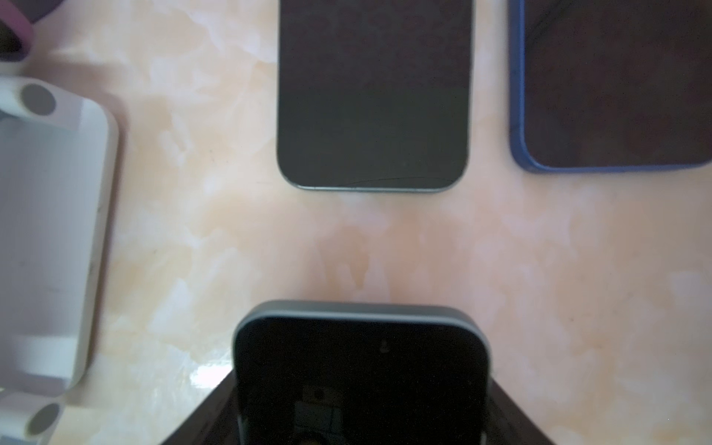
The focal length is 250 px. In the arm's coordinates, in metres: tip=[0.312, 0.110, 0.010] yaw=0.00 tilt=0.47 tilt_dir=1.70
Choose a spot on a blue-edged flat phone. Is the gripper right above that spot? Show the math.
Blue-edged flat phone: at (616, 76)
Going straight down, the gripper lands at: (352, 359)
Offset right in the picture ~ 0.092 m
Offset up in the picture ~ 0.097 m
Picture right, in the arm's axes = (cos(yaw), sin(yaw)) = (cos(0.00), sin(0.00)) = (1.000, 0.000)
Picture up, in the arm's axes = (-sin(yaw), cos(yaw)) = (0.000, 1.000)
Move = offset right * picture right + offset up * picture up = 0.092 * (1.000, 0.000) + 0.097 * (0.000, 1.000) = (0.092, 0.097) m
New position = tip + move = (0.312, 0.110) + (0.092, 0.097) = (0.404, 0.207) m
Distance to move = sqrt(0.092**2 + 0.097**2) = 0.134 m
Lined up (within 0.02 m)? 0.134 >= 0.02, so no
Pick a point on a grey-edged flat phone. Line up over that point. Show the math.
Grey-edged flat phone: at (373, 96)
Going straight down, the gripper lands at: (352, 359)
Offset right in the picture ~ 0.009 m
Offset up in the picture ~ 0.093 m
Picture right, in the arm's axes = (cos(yaw), sin(yaw)) = (cos(0.00), sin(0.00)) = (1.000, 0.000)
Picture up, in the arm's axes = (-sin(yaw), cos(yaw)) = (0.000, 1.000)
Move = offset right * picture right + offset up * picture up = 0.009 * (1.000, 0.000) + 0.093 * (0.000, 1.000) = (0.009, 0.093) m
New position = tip + move = (0.312, 0.110) + (0.009, 0.093) = (0.321, 0.203) m
Distance to move = sqrt(0.009**2 + 0.093**2) = 0.093 m
Already lined up (within 0.02 m)? 0.093 >= 0.02, so no
